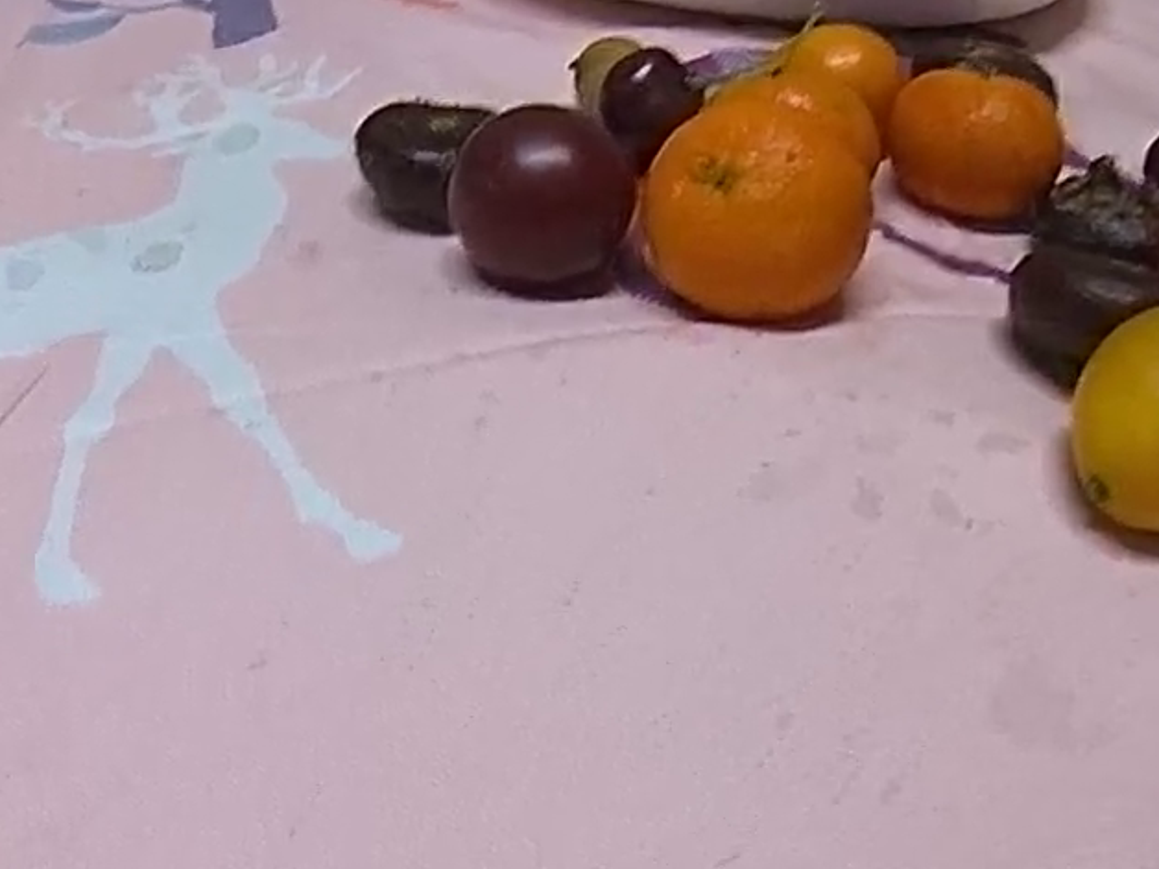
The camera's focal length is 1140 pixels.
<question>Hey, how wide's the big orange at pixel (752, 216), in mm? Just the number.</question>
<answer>45</answer>
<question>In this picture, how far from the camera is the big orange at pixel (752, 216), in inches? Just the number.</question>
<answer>8.0</answer>
